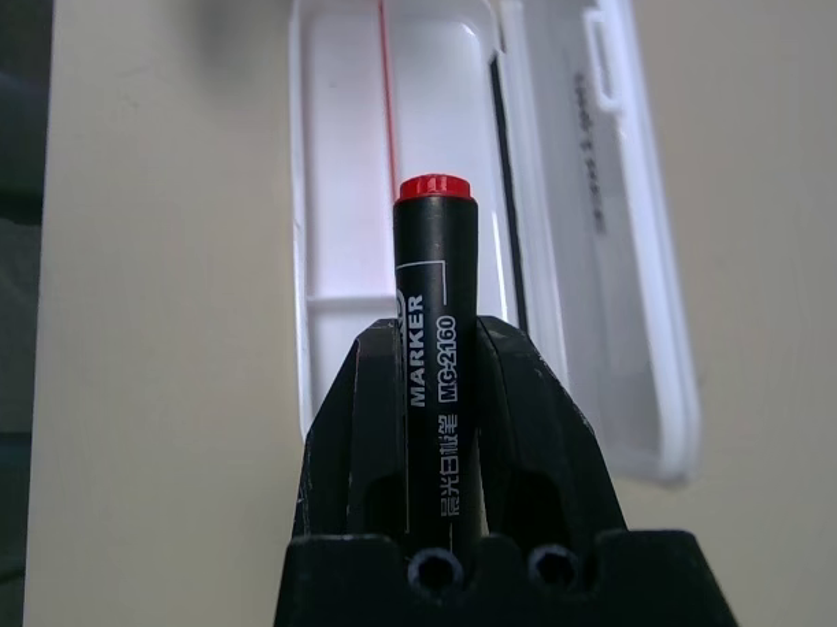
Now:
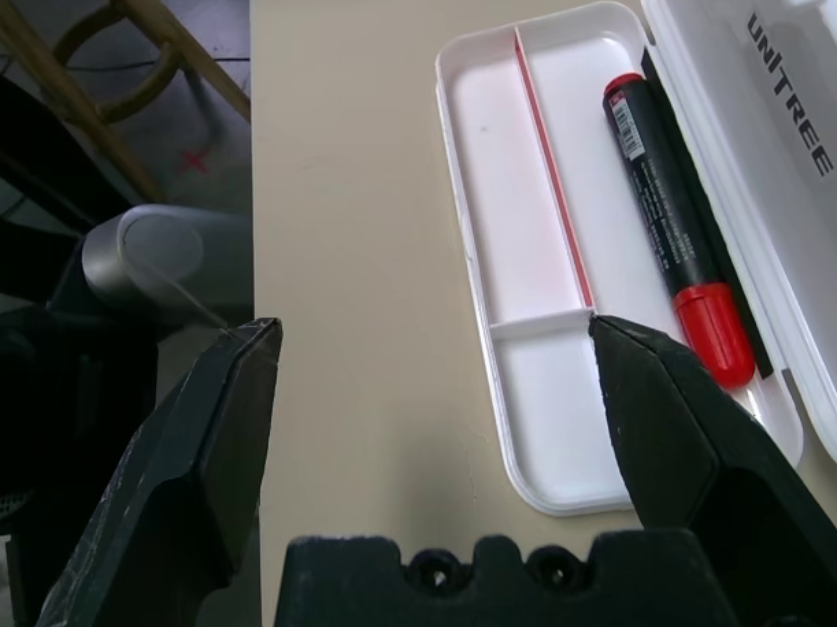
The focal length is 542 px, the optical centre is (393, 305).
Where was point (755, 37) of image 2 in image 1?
[577, 92]
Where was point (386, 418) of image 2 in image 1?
[189, 375]
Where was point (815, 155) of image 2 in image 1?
[596, 215]
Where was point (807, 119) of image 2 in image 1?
[596, 186]
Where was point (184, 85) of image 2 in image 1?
out of view
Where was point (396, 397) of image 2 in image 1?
[201, 355]
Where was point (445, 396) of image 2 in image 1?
[253, 359]
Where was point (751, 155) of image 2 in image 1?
[557, 191]
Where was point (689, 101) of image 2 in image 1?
[521, 119]
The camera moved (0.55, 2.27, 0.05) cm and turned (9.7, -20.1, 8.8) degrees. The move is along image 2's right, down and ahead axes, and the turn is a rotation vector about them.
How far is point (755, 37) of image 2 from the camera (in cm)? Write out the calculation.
Same point in image 1: (577, 92)
Lens distortion: small
With the camera's turn undone = (577, 92) rotated by (-9.7, 20.1, -8.8) degrees = (772, 119)
Parallax in y = 119 − 37 = 82 px
Pixels from centre = 119 − 305 = -186 px
Depth = (focal length × move down − pixels from centre × move ahead) / parallax = (542 × 2.27 − (-186) × 0.05) / 82 = (1230.34 − (-9.3)) / 82 = 1239.64 / 82 = 15.1 cm
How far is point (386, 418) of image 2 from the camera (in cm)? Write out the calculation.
Same point in image 1: (189, 375)
Lens distortion: small
With the camera's turn undone = (189, 375) rotated by (-9.7, 20.1, -8.8) degrees = (403, 480)
Parallax in y = 480 − 418 = 62 px
Pixels from centre = 480 − 305 = 175 px
Depth = (focal length × move down − pixels from centre × move ahead) / parallax = (542 × 2.27 − 175 × 0.05) / 62 = (1230.34 − 8.75) / 62 = 1221.59 / 62 = 19.7 cm
